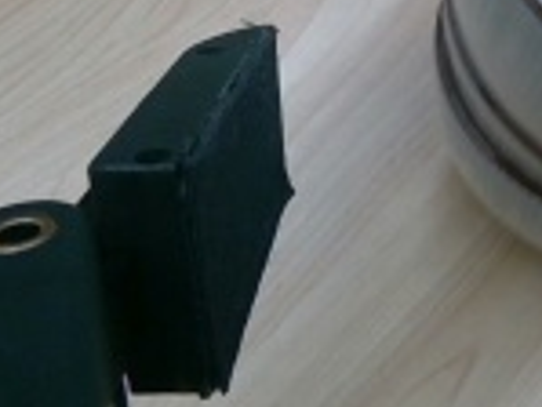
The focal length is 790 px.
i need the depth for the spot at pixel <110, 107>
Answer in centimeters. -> I'd say 28.5 cm.
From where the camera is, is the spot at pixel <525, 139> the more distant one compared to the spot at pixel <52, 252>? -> Yes.
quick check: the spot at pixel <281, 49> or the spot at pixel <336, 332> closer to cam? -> It looks like the spot at pixel <336, 332> is nearer.
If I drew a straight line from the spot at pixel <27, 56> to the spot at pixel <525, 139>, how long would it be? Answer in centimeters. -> Just about 19.0 cm.
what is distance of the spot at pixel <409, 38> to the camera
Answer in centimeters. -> I'd estimate 28.8 cm.
